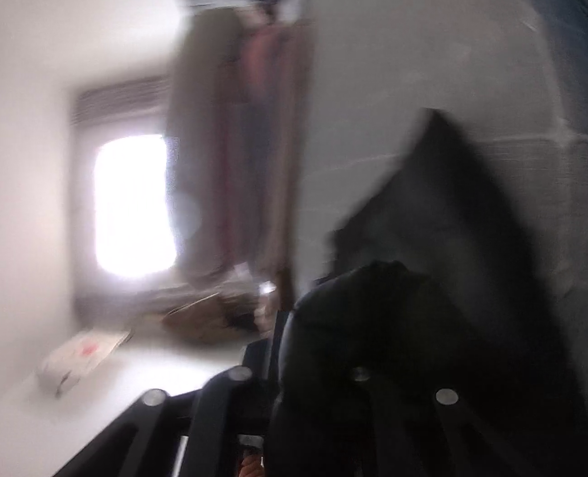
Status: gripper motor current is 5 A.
- I'd like to know how much farther pixel column 140, row 277 is than the spot at column 79, row 352 from where the camera is. Use m.
- 0.88 m
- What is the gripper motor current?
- The gripper motor current is 5 A.
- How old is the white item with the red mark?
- The photo doesn't show how old the white item with the red mark is.
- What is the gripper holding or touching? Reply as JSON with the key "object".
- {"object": "black cloth"}
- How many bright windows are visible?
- One bright window
